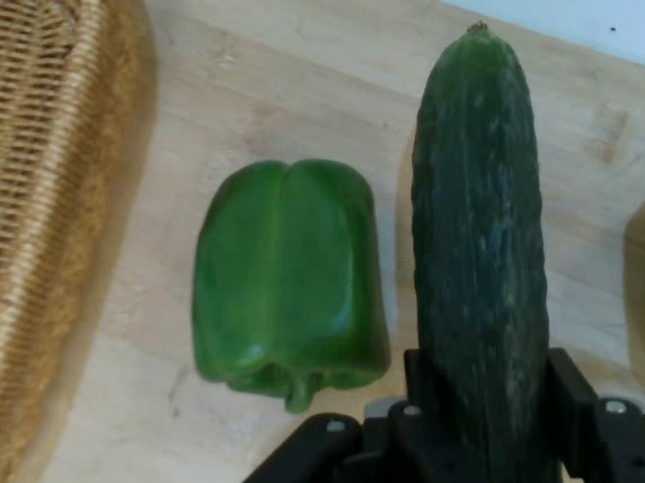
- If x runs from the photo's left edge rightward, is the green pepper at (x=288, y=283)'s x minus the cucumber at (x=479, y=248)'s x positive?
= no
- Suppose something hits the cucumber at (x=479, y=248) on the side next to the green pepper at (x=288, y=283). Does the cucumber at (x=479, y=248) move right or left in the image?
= right
